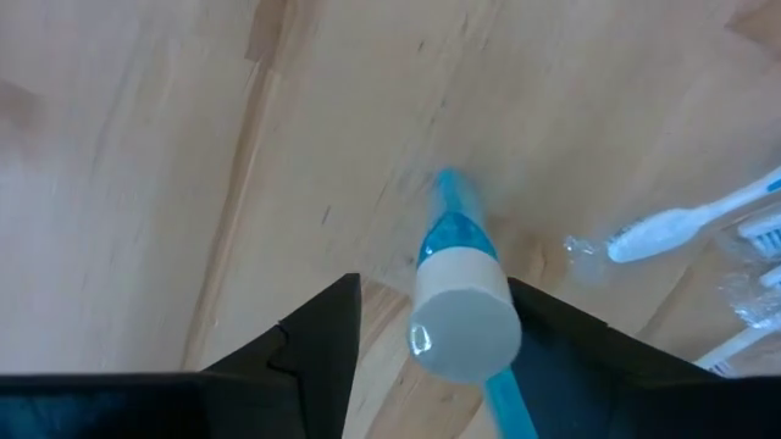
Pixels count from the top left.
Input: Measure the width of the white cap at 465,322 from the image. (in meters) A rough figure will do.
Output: 0.02
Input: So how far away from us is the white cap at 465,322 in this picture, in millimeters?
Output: 76
